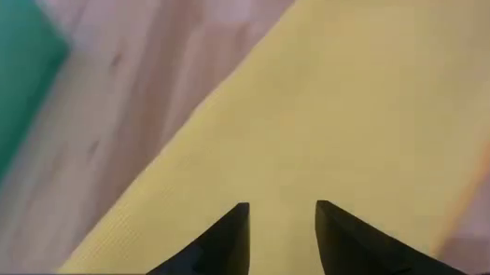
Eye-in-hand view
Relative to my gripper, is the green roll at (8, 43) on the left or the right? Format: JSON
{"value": "left"}

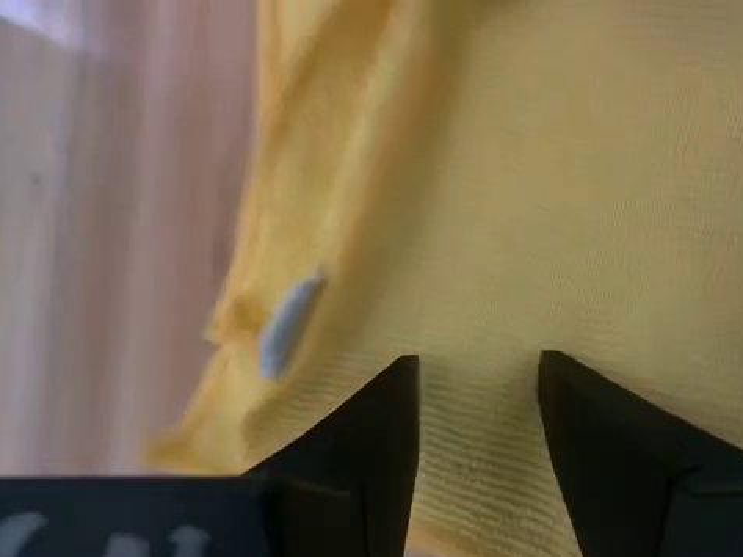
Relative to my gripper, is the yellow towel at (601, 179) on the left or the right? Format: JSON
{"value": "right"}

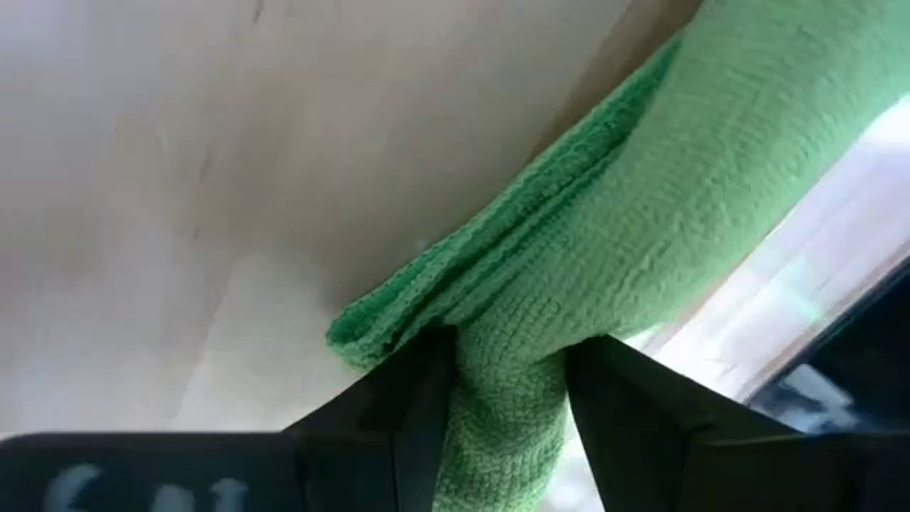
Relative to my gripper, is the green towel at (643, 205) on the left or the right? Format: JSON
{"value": "right"}

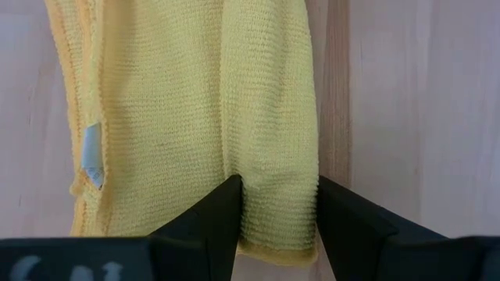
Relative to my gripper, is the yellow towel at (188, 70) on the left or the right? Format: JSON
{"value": "left"}

